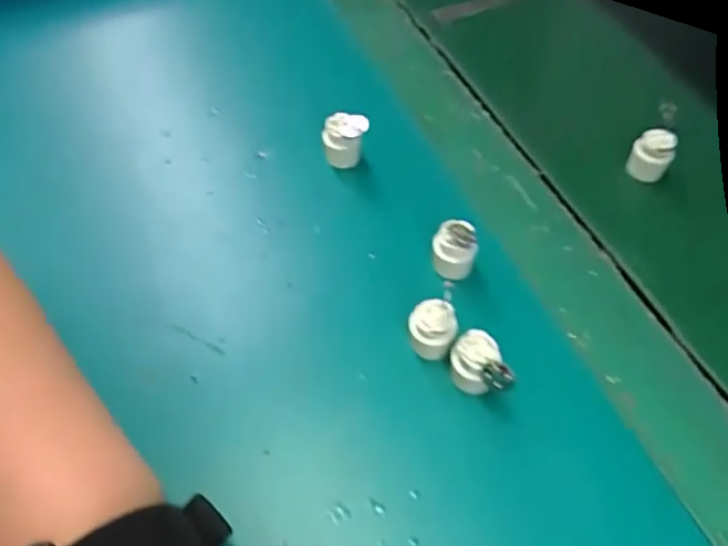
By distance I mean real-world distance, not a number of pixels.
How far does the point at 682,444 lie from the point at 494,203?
0.160m

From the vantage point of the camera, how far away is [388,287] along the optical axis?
1.403ft

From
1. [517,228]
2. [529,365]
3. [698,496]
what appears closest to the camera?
[698,496]

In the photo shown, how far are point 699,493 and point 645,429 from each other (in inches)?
1.29

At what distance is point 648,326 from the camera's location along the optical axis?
1.067 feet

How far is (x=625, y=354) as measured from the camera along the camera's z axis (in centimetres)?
31.5

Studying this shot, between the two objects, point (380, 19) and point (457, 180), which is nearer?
point (457, 180)

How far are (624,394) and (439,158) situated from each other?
0.180 m

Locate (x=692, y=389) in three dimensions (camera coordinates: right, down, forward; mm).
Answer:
(153, 54, 303)

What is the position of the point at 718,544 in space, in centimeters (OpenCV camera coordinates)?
(14.5, 11.1, 26.5)

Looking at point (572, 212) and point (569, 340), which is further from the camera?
point (572, 212)

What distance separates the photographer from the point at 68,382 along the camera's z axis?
0.262 meters

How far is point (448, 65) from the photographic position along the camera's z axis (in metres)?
0.437

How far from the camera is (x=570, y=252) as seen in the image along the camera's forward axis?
35.2 cm

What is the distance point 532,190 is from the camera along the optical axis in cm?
37.3

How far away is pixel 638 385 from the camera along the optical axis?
1.006ft

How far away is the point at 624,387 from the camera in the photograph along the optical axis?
30.7cm

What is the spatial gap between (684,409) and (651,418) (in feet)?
0.053

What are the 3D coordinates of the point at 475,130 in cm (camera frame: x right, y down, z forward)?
(7.0, -9.0, 40.9)

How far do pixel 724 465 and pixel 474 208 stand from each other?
0.598 feet

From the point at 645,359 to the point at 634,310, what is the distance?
29 millimetres

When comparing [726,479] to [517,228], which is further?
[517,228]

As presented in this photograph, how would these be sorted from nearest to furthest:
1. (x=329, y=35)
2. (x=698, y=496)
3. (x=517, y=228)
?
(x=698, y=496) < (x=517, y=228) < (x=329, y=35)
